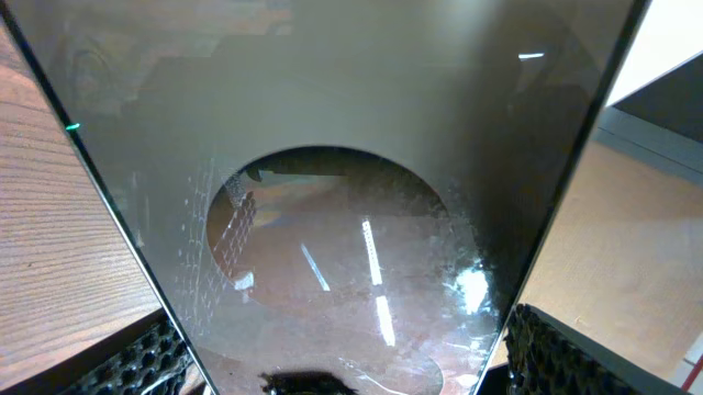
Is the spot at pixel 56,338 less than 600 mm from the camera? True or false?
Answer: true
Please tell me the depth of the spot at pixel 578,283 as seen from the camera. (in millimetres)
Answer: 768 mm or so.
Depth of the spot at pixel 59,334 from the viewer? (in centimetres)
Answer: Approximately 24.6 cm.
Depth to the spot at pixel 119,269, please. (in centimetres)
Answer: Roughly 26.6 cm.
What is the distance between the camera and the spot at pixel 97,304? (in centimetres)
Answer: The depth is 26.4 cm.
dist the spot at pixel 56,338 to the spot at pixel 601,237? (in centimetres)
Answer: Straight line: 90.2 cm.
